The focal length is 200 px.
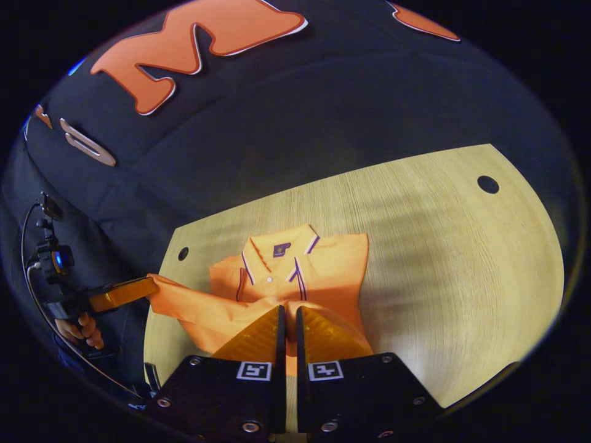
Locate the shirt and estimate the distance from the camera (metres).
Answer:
(335, 258), 0.322 metres

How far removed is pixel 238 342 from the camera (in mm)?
87

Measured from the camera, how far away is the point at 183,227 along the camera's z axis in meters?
0.65

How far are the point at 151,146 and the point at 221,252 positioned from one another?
1.137 feet

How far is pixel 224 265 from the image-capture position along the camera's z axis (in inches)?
16.44

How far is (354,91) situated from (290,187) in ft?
1.01

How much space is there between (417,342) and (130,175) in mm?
759

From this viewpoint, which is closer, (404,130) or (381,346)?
(381,346)

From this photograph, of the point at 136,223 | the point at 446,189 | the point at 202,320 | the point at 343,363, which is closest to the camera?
the point at 343,363

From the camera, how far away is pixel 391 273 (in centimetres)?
26.9

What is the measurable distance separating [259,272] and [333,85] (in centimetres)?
40.4

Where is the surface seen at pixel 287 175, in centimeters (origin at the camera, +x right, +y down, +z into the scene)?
(-1.7, -12.4, 45.4)

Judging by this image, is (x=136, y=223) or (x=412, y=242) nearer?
(x=412, y=242)

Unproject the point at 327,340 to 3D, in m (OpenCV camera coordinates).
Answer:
(0.019, 0.075, 0.091)

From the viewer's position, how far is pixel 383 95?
248 millimetres

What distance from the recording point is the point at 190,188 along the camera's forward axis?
0.49 m

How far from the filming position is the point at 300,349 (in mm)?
84

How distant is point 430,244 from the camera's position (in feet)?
0.87
